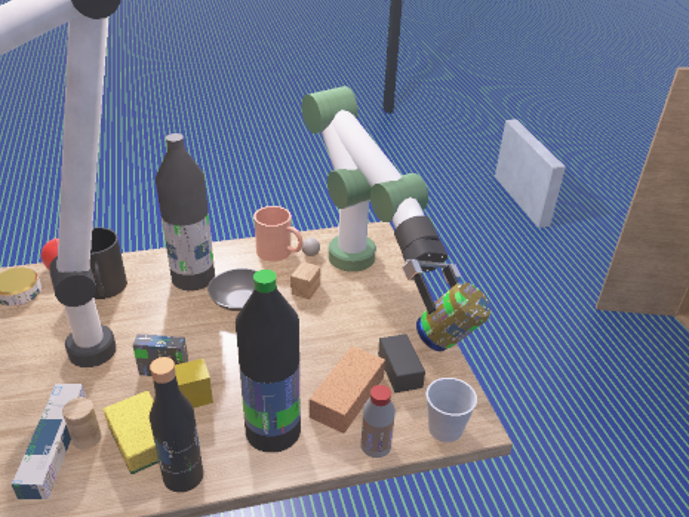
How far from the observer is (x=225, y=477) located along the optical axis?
39.46 inches

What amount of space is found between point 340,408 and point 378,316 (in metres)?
0.285

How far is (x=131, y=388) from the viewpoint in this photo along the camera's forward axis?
113.8 cm

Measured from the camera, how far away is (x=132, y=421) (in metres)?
1.031

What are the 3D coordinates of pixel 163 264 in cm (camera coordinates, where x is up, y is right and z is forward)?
(-1.3, -37.6, 141.7)

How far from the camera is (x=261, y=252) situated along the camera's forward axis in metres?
1.433

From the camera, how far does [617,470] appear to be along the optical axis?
183.0cm

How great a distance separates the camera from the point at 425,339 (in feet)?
3.885

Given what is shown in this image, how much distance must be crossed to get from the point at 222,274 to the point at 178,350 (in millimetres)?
259

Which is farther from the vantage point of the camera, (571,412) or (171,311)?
(571,412)

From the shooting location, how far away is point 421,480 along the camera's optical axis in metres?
1.783

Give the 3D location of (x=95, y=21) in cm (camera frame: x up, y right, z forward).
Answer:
(30.5, -32.1, 88.9)

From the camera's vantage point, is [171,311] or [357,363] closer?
[357,363]

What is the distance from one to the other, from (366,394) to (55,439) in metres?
0.483

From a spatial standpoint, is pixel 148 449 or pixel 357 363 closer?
pixel 148 449

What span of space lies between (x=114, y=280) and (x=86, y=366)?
205 millimetres

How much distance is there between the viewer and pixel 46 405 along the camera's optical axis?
1.057 m
